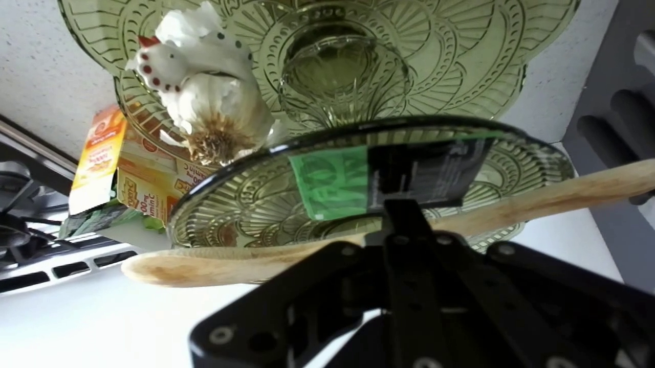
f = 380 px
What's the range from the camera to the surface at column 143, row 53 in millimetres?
about 185 mm
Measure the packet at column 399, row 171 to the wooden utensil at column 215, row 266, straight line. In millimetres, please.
about 118 mm
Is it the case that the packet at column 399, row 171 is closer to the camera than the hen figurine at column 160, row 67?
yep
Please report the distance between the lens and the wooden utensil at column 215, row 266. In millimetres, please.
about 206 mm
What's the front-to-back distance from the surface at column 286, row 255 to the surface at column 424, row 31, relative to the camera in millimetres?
about 42 mm
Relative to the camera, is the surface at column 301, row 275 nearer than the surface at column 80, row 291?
yep
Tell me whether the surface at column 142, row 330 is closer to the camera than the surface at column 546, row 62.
nope
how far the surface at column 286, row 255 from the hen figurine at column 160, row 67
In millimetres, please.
about 116 mm
